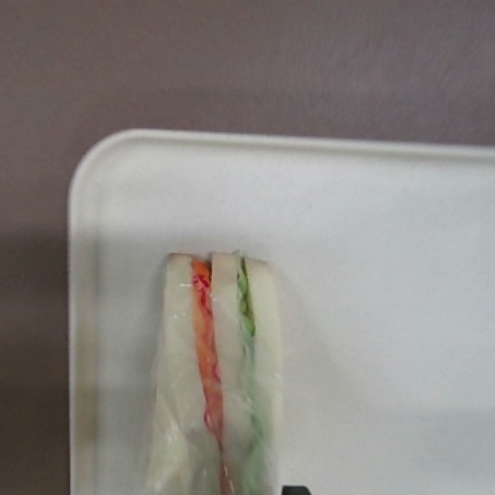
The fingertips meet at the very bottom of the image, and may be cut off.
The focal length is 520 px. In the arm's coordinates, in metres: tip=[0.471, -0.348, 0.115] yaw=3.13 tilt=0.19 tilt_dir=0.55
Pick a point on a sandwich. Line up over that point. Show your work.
Sandwich: pixel (220, 453)
Where the gripper would land: (159, 423)
Error right in the picture ≈ 0.025 m
Error up in the picture ≈ -0.007 m
Picture right, in the arm's axes = (cos(yaw), sin(yaw)) = (cos(3.13), sin(3.13)) = (-1.000, 0.012)
Picture up, in the arm's axes = (-sin(yaw), cos(yaw)) = (-0.012, -1.000)
Move = error right × picture right + error up × picture up = 0.025 × (-1.000, 0.012) + (-0.007) × (-0.012, -1.000) = (-0.025, 0.007) m
New position = tip + move = (0.471, -0.348) + (-0.025, 0.007) = (0.446, -0.341) m
Distance to move = √((-0.025)² + 0.007²) = 0.026 m
Already lined up (within 0.02 m)? 0.026 ≥ 0.02, so no
